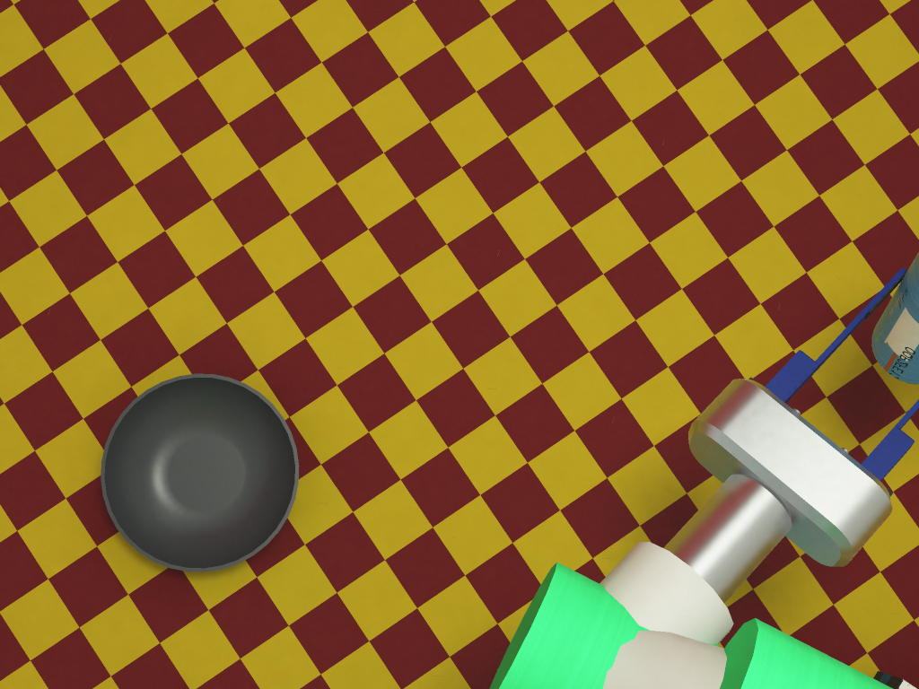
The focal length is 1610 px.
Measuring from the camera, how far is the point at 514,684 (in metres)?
0.823

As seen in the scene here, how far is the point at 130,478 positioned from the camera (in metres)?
1.286

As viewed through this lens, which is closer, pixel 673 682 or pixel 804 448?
pixel 673 682

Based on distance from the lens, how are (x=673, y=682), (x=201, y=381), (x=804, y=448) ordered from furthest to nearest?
(x=201, y=381) > (x=804, y=448) > (x=673, y=682)

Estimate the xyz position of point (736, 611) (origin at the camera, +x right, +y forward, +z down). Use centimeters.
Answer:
(22.2, 129.2, 21.4)

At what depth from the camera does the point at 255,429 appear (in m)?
1.296

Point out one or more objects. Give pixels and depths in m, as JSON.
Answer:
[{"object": "bowl", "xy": [199, 473], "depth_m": 1.297}]

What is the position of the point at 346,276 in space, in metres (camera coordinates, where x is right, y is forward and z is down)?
(-0.093, 1.321, -0.056)

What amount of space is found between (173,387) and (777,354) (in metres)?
0.490

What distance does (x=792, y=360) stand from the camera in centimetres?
93.3

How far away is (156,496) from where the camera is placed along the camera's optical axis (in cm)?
129.4

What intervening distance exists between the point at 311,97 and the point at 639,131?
274 millimetres

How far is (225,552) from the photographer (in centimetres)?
127.3

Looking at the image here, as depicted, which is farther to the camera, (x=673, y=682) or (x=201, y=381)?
(x=201, y=381)

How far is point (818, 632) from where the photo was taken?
129.0 cm

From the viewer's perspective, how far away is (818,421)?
4.297ft

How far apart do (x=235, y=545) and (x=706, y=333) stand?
0.418 meters

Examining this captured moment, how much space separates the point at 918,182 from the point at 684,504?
33.2 cm
